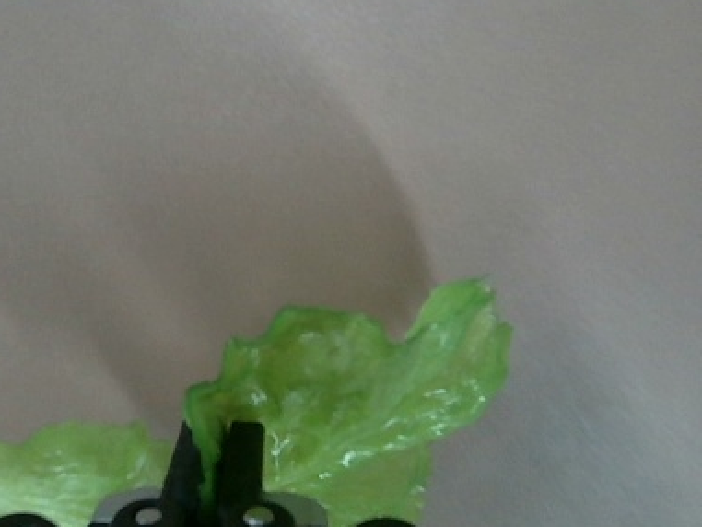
What is the distance between the camera and pixel [620, 448] (cm)? Roughly is fine. Answer in a sentence.
Relative to the camera, pixel [620, 448] sits at a depth of 26 cm.

Which of the leaf located at [352, 397] and pixel [152, 312] is at the front, depth-wise? Answer in a sentence.
Looking at the leaf located at [352, 397] and pixel [152, 312], what sits nearer the lens is the leaf located at [352, 397].

Guess how far pixel [58, 122] is from the lens. Give it in cm. Roughly is fine. Answer in a sentence.
The distance from the camera to pixel [58, 122] comes out to 22 cm.

What is the Euclidean distance between pixel [17, 345] and the leaf located at [352, 397] (cm)? Roughly is fine. Answer in a sentence.
Measured in 3D, the distance from pixel [17, 345] to the leaf located at [352, 397] is 13 cm.

How far back from the lens is pixel [185, 312] (cm)? Roughly is fine. Answer in a sentence.
The range from the camera to pixel [185, 312] is 24 cm.

Depth to pixel [374, 225], please. Give it in cm. Roughly is fine. Answer in a sentence.
The distance from the camera to pixel [374, 225] is 24 cm.

Distance of pixel [72, 175] from the lens (cm)? Roughly is fine. Answer in a sentence.
From the viewpoint of this photo, pixel [72, 175] is 23 cm away.

Say how far pixel [152, 312] is from pixel [58, 122]. Give it in cm. Roughly is fine. Answer in a sentence.
Pixel [58, 122] lies at a distance from pixel [152, 312] of about 7 cm.

